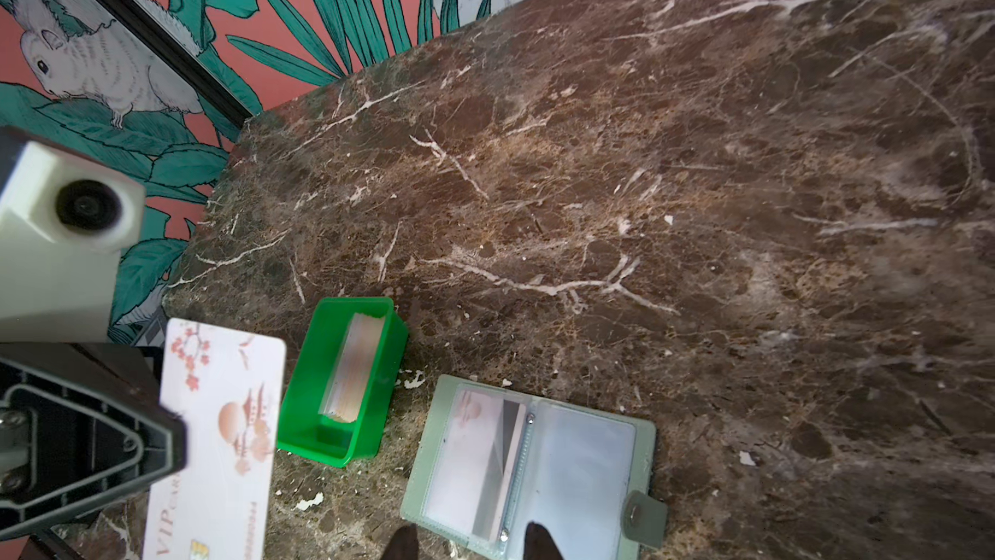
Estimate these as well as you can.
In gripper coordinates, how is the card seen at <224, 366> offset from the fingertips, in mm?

left by 79, up by 24, forward by 44

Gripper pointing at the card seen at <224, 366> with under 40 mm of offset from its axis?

No.

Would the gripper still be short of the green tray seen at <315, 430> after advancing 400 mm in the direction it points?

No.

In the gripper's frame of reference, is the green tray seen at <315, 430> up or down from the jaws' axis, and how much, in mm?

down by 142

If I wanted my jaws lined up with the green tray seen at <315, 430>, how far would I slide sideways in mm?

left by 138

